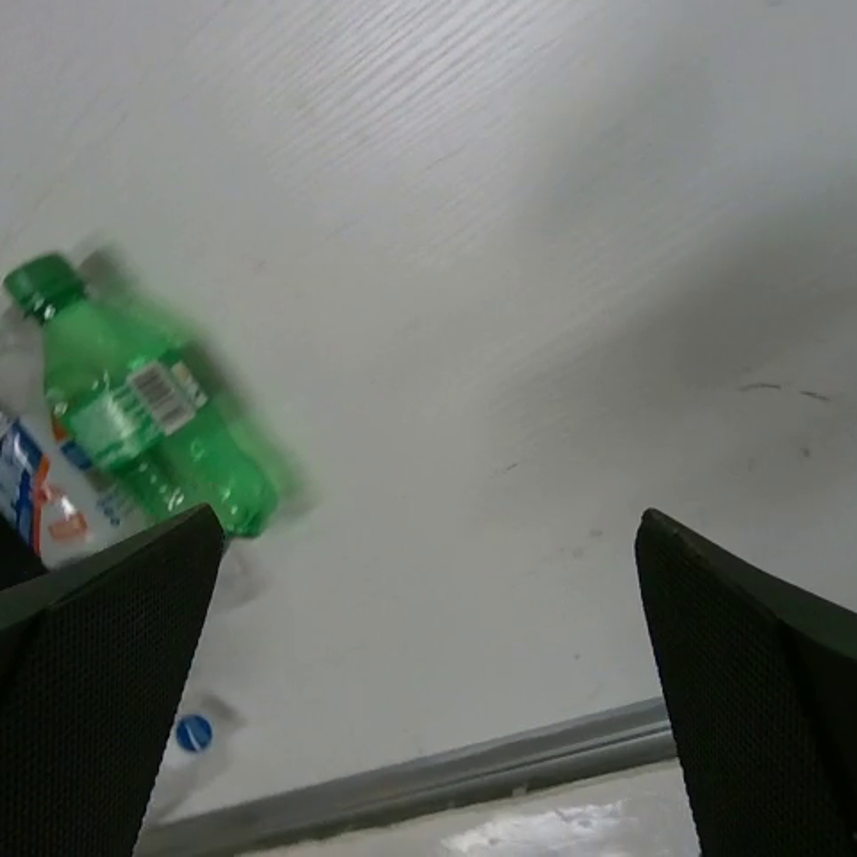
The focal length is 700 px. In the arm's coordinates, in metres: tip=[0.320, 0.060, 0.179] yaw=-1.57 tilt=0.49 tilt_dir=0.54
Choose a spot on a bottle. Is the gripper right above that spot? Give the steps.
Bottle: pixel (124, 391)
Spot straight below the gripper: (548, 303)
Error right in the image: about -0.178 m
Error up in the image: about -0.040 m
Image right, in the arm's axes = (cos(yaw), sin(yaw)) = (cos(-1.57), sin(-1.57)) = (0.001, -1.000)
Image up, in the arm's axes = (-sin(yaw), cos(yaw)) = (1.000, 0.001)
Move = error right * image right + error up * image up = -0.178 * (0.001, -1.000) + (-0.040) * (1.000, 0.001) = (-0.040, 0.178) m
Target = tip + move = (0.320, 0.060) + (-0.040, 0.178) = (0.280, 0.238) m
Distance to move = sqrt((-0.040)^2 + 0.178^2) = 0.182 m
Lined up (within 0.02 m)? 0.182 >= 0.02, so no
